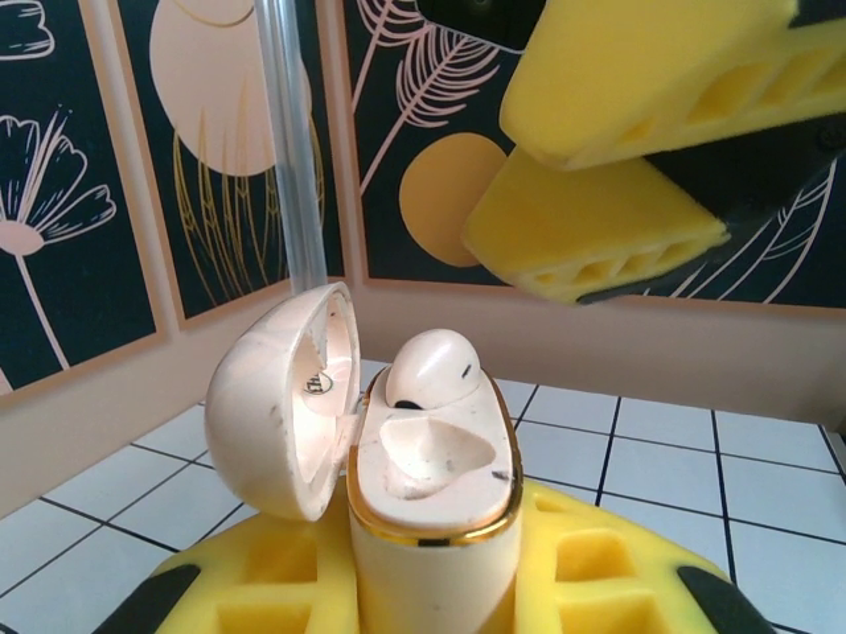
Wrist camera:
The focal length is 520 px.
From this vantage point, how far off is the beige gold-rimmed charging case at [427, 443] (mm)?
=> 73
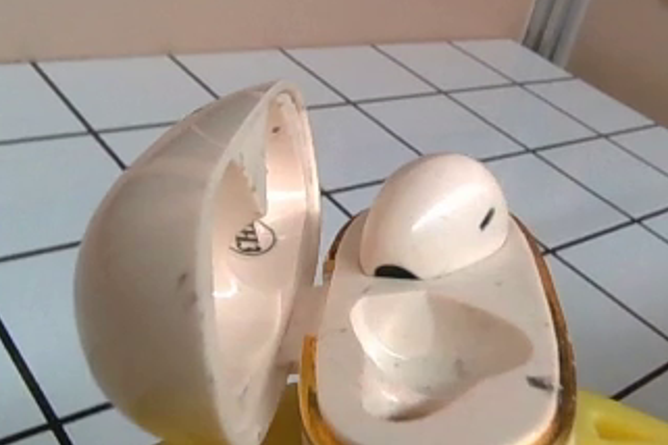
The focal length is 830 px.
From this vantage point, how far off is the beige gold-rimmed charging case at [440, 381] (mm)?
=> 68
